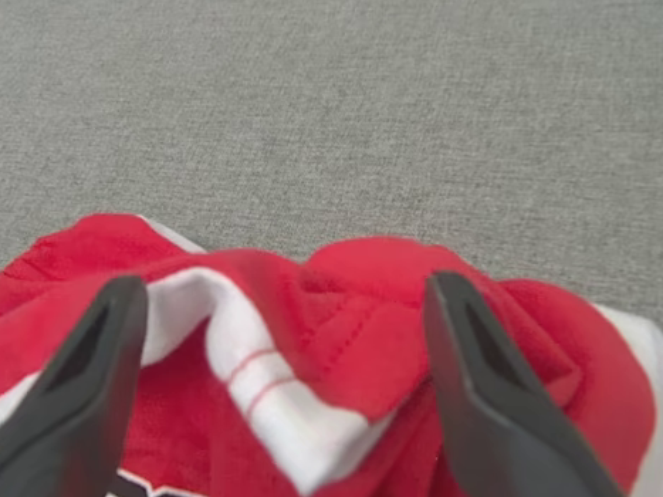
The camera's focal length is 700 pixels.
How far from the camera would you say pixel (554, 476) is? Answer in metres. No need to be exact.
0.07 metres
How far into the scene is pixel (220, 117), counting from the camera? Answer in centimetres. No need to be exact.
26 centimetres
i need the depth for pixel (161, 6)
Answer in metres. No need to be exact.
0.31 metres
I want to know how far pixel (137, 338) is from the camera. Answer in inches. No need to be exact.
4 inches
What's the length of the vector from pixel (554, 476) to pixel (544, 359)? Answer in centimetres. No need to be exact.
5 centimetres
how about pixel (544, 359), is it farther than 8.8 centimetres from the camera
yep
